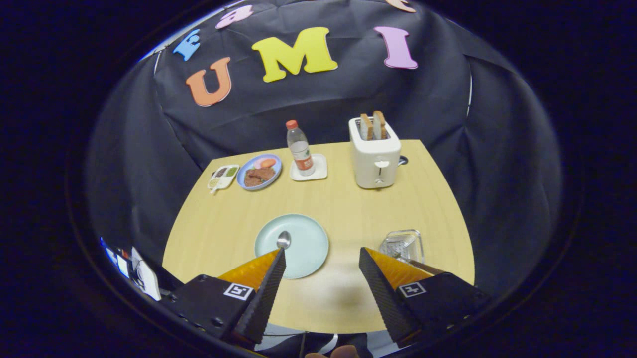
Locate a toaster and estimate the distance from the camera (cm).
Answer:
(374,154), 37.4 cm

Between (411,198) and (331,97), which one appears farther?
(331,97)

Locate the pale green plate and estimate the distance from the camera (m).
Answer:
(303,248), 0.368 m

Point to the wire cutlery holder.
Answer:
(402, 244)

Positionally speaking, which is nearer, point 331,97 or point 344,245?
point 344,245

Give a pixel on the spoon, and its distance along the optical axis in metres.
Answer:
(283,239), 0.387 metres

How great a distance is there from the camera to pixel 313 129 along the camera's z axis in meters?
0.747

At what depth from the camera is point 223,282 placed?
6.3 cm

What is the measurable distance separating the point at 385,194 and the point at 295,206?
27.8 cm

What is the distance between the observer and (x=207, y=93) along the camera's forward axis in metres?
0.545

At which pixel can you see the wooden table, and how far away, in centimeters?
[348, 199], 47.4 centimeters

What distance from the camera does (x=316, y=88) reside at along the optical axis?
59.0cm

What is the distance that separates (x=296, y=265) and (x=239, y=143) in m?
0.790

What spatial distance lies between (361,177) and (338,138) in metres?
0.402

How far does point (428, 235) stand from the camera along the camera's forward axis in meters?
0.332

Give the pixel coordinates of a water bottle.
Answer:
(300, 149)

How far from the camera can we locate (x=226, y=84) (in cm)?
53.2

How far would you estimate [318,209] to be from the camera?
0.462 metres

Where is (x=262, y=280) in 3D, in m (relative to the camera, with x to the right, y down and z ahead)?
(-0.040, 0.075, 0.082)

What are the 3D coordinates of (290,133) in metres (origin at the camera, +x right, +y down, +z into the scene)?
(-0.093, -0.162, 0.434)

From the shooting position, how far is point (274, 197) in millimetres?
519

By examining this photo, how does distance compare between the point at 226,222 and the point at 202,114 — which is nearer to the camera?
the point at 226,222

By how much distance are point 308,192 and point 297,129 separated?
22.9 cm
